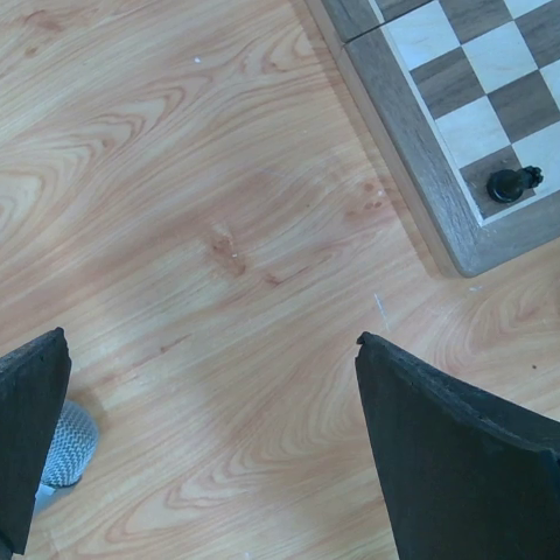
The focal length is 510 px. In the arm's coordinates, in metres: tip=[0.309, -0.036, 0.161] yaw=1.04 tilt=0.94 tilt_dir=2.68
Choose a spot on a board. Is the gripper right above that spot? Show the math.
Board: pixel (508, 84)
Where the gripper would land: (236, 327)
Error right in the image ~ 0.146 m
Error up in the image ~ 0.132 m
Image right, in the arm's axes = (cos(yaw), sin(yaw)) = (cos(1.04), sin(1.04)) = (0.506, 0.862)
Image up, in the arm's axes = (-sin(yaw), cos(yaw)) = (-0.862, 0.506)
Move = error right * image right + error up * image up = 0.146 * (0.506, 0.862) + 0.132 * (-0.862, 0.506) = (-0.040, 0.193) m
Target = tip + move = (0.309, -0.036) + (-0.040, 0.193) = (0.269, 0.157) m
Length of the move = sqrt((-0.040)**2 + 0.193**2) = 0.197 m
Lined up (within 0.02 m)? 0.197 >= 0.02, so no
